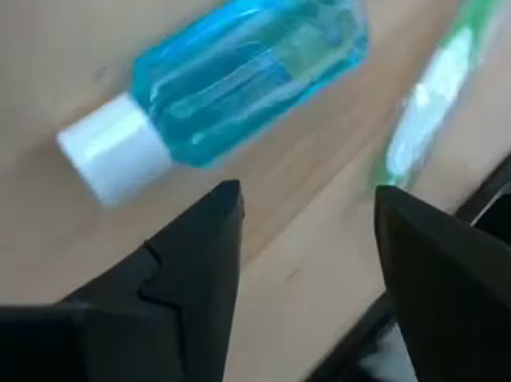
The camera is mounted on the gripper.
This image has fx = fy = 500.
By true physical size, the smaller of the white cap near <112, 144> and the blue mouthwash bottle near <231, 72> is the white cap.
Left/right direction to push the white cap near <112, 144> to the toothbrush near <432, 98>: right.
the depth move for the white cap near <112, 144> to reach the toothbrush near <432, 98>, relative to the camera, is farther
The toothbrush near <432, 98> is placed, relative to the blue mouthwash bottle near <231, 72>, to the right in this shot.
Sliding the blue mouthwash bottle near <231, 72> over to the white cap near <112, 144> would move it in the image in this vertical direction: down.
